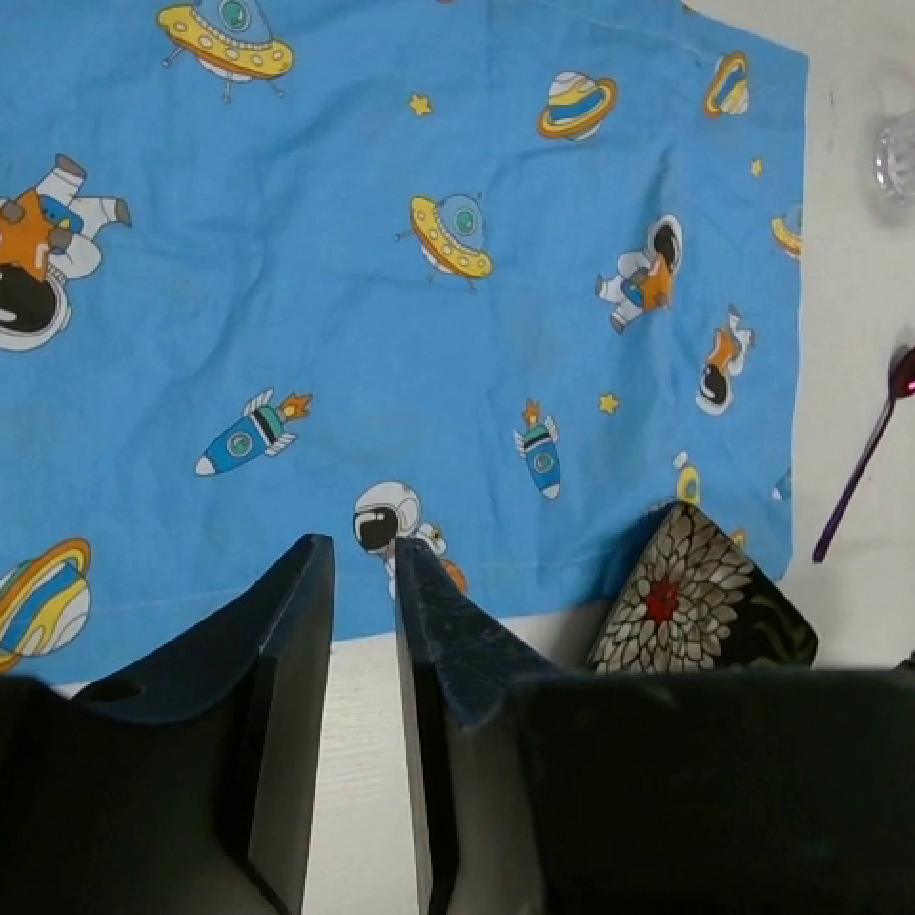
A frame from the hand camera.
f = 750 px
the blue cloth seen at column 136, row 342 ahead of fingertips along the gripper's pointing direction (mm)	150
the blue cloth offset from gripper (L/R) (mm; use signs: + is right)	-96
